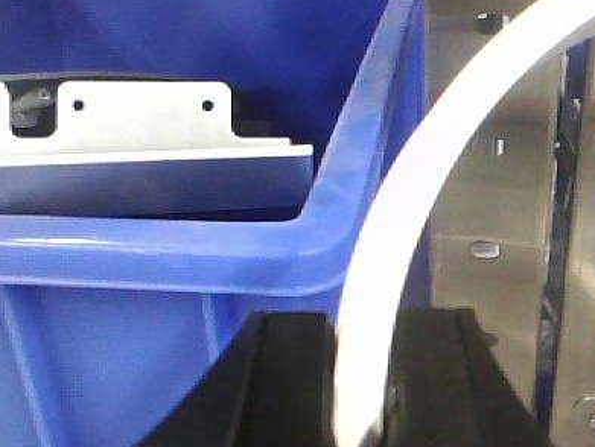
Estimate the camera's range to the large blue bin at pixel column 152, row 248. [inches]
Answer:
~9.2 in
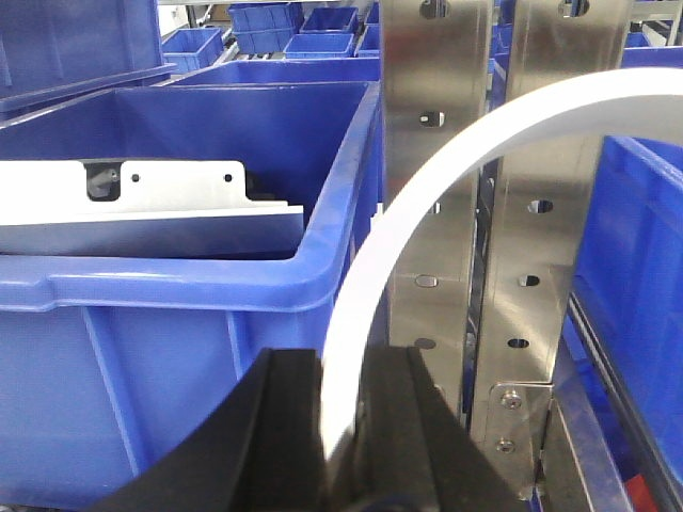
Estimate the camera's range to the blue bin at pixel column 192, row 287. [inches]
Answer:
~8.6 in
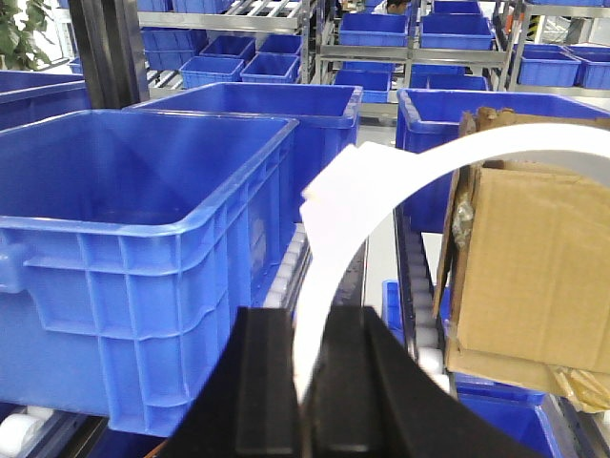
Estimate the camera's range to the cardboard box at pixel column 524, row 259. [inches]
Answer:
~15.0 in
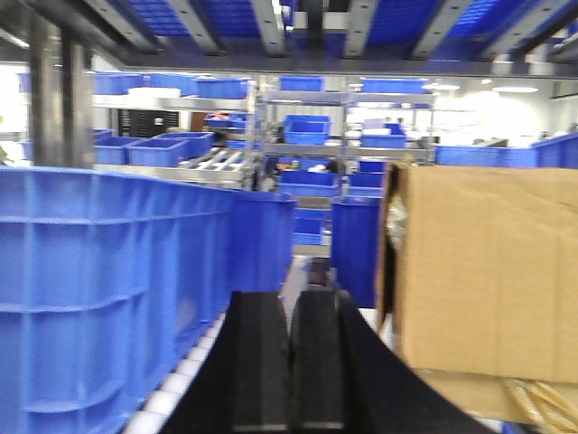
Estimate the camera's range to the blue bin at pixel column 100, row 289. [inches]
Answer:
~11.1 in
